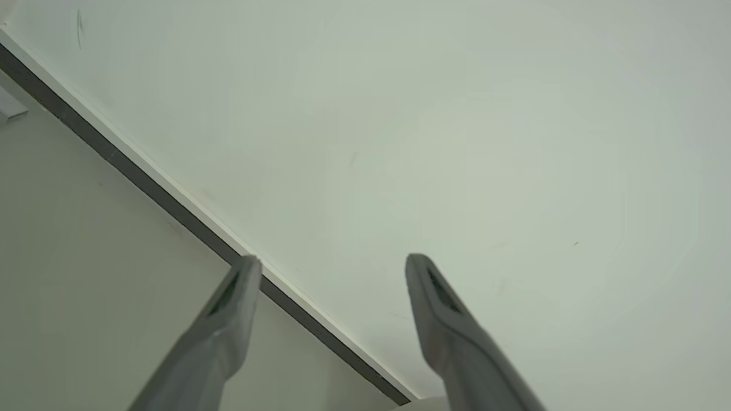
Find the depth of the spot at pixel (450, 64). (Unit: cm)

60.1 cm

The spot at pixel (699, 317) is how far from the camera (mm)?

824 mm

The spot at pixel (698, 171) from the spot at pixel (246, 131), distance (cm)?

80.1 cm

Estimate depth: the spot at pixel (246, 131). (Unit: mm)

649 mm

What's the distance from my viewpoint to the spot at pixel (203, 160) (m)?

0.675 m

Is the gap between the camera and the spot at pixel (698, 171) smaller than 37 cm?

no

